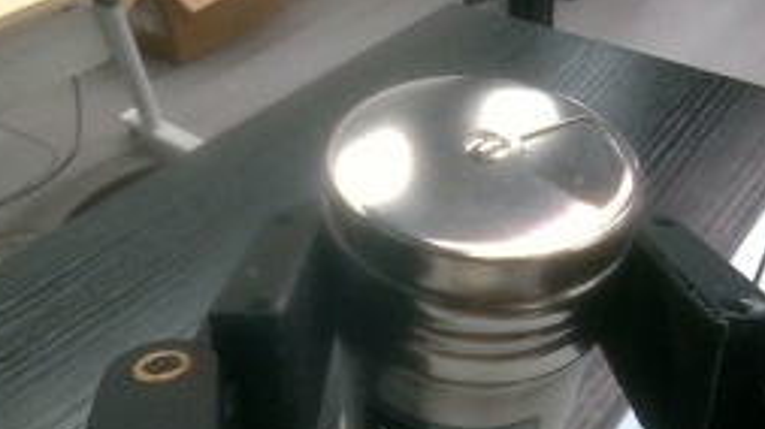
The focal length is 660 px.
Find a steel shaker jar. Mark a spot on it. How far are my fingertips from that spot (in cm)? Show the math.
Where the fingertips would meet: pixel (458, 274), depth: about 11.4 cm
Steel shaker jar: pixel (485, 182), depth: about 7.4 cm
Forward = object depth - fingertip depth = 7.4 - 11.4 = -4.0 cm
Right of the fingertips: about 0.0 cm
Down from the fingertips: about -1.3 cm
Distance = sqrt(forward^2 + right^2 + down^2) = sqrt((-4.0)^2 + 0.0^2 + (-1.3)^2) = 4.2 cm
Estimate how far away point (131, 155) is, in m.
1.880
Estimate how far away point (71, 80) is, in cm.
223.1
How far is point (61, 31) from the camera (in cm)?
156.0
